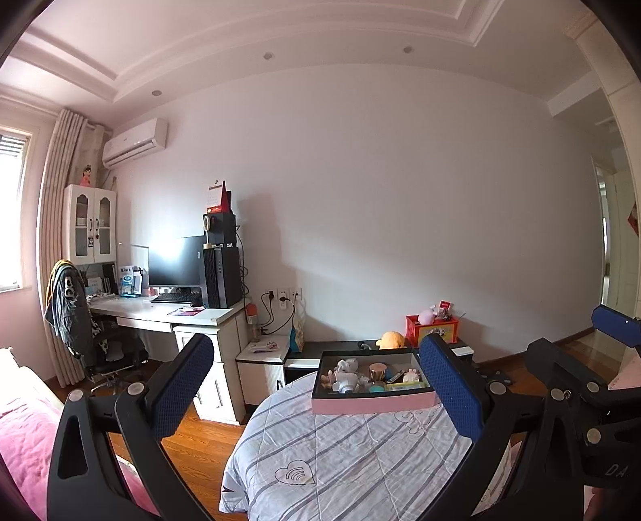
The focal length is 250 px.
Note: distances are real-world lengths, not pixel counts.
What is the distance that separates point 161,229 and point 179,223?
204mm

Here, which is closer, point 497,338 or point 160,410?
point 160,410

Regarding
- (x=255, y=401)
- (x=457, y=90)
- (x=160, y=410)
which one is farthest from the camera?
(x=457, y=90)

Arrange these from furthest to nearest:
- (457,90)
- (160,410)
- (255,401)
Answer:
(457,90) > (255,401) > (160,410)

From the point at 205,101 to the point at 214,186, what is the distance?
998 mm

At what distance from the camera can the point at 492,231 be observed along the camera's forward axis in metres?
1.58

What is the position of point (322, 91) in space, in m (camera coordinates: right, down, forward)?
(0.027, -1.317, 1.626)

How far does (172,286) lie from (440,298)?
194.4 cm

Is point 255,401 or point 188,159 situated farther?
point 188,159

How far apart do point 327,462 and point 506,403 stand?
411 millimetres

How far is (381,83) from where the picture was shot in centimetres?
159.2

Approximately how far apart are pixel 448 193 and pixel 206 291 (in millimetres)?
1769

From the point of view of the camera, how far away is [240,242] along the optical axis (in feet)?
5.57

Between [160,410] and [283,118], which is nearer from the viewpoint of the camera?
[160,410]

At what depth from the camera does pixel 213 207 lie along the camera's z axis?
144.0cm

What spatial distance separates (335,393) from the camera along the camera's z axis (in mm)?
485

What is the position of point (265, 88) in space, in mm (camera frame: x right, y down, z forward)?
(-436, -1406, 1650)

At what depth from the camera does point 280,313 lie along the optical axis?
1.68m

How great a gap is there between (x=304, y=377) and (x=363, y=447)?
0.33 metres

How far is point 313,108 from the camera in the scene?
1.64 metres

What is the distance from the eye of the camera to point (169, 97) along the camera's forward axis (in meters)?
1.63

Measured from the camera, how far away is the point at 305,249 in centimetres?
167.2

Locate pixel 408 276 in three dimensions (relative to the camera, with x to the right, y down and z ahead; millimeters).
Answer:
(602, 110, 1635)
